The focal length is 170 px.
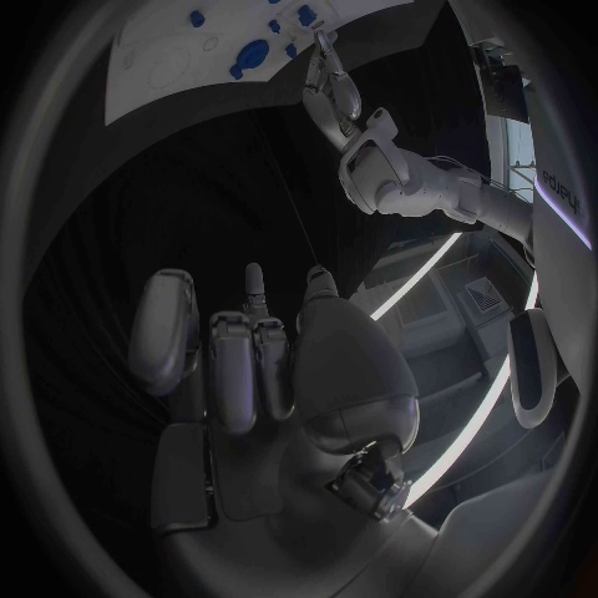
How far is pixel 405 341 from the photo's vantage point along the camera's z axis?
2.022 m

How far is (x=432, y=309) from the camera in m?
1.946

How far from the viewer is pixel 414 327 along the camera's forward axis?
201.2cm

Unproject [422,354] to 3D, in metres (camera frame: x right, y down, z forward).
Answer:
(1.856, 0.652, 1.950)

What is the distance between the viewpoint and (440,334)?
1.814 meters

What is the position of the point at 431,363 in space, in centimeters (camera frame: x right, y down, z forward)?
(188.0, 71.5, 177.6)

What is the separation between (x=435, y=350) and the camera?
1.875 meters

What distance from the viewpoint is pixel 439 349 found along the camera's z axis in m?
1.850

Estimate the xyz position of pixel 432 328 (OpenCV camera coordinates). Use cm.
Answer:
(196.0, 34.5, 188.3)

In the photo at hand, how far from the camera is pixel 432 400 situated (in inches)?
58.30

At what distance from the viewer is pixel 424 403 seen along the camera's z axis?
1525 mm

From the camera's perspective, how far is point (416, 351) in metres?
1.975
